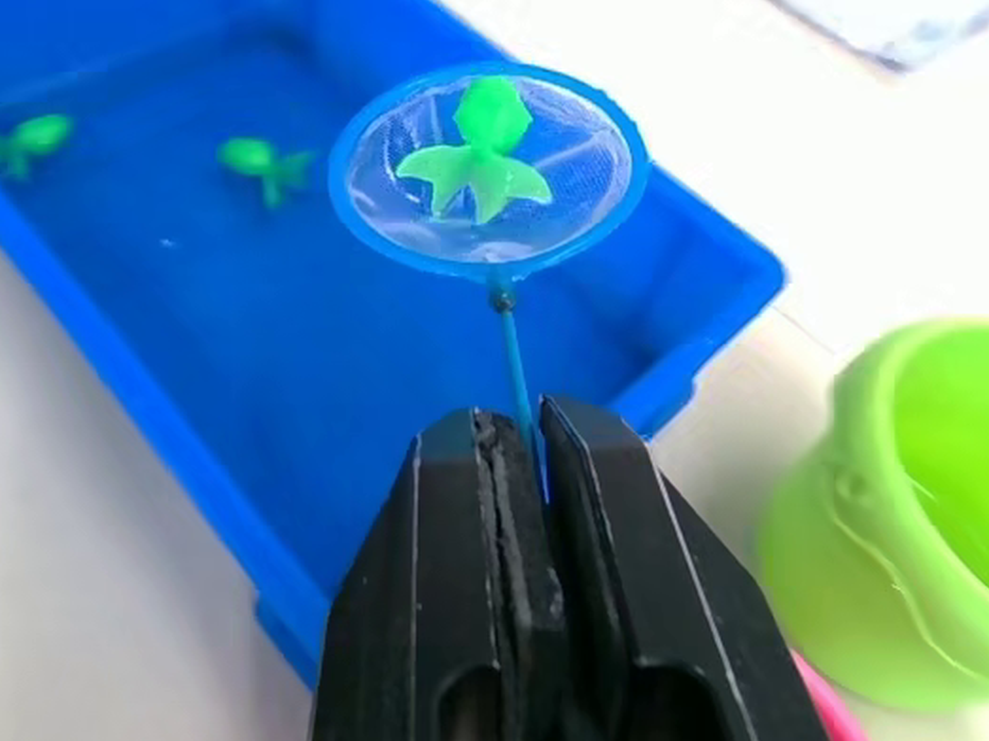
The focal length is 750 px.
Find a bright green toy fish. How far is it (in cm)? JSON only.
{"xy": [494, 120], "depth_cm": 17.9}
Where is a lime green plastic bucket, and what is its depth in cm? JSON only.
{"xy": [918, 539], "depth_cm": 17.7}
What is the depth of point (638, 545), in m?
0.063
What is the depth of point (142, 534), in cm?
24.9
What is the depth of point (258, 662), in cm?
23.3
